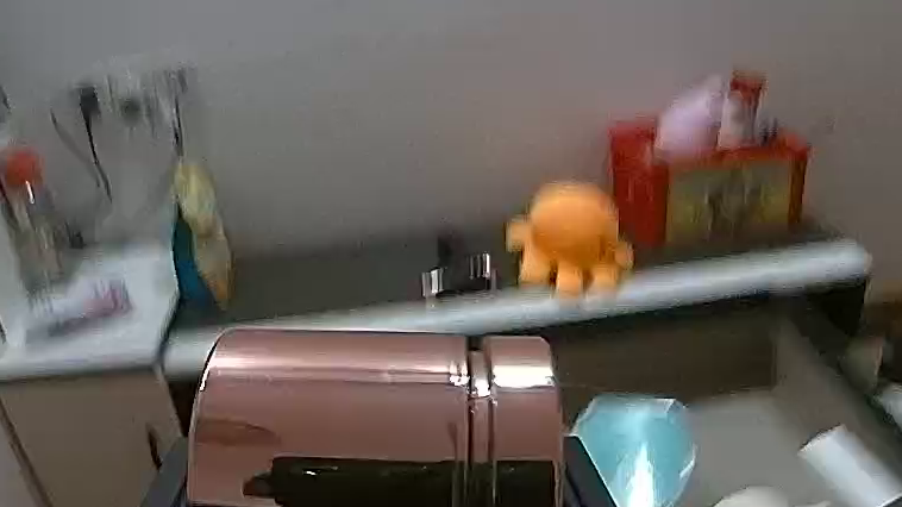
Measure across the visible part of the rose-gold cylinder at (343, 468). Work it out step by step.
Actual span ≈ 5.0 cm
Opposite edges: (189, 463), (561, 476)
Span in pixels = √((561 − 189)² + (476 − 463)²) = 372 px
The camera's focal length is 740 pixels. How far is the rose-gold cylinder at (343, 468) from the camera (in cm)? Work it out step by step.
Distance from the camera = focal length × actual span / span in pixels = 740 × 5.0 / 372 = 9.9 cm
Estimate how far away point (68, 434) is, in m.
1.070
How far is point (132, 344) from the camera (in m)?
1.042
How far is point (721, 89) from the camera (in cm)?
115.0
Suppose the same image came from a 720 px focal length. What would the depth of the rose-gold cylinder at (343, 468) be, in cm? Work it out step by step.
Distance from the camera = focal length × actual span / span in pixels = 720 × 5.0 / 372 = 9.7 cm
